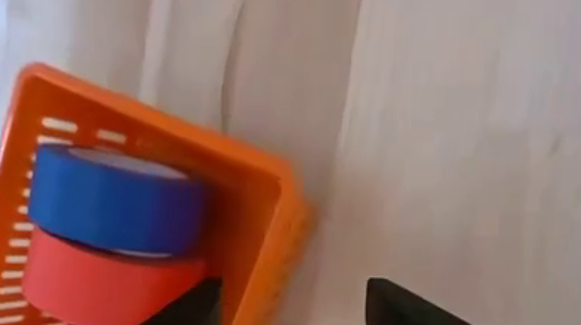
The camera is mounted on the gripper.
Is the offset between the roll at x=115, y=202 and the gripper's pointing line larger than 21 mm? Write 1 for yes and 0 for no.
1
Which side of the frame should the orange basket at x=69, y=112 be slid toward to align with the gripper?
Right.
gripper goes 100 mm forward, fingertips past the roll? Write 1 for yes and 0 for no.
1
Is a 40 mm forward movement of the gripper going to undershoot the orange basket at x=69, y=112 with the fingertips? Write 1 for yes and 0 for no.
1
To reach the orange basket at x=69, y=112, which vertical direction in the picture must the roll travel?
Up.
